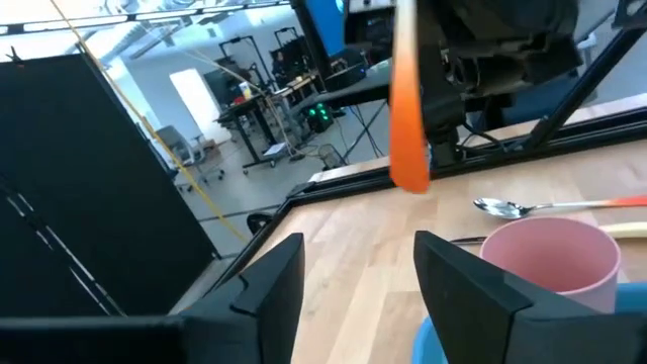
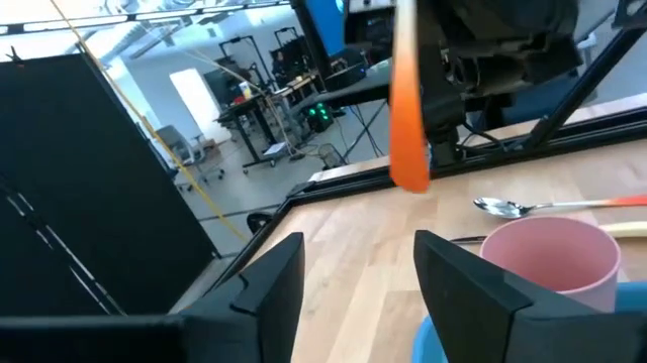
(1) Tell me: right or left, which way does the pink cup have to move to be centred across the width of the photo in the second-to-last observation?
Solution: Left
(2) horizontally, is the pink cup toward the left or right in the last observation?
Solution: Right
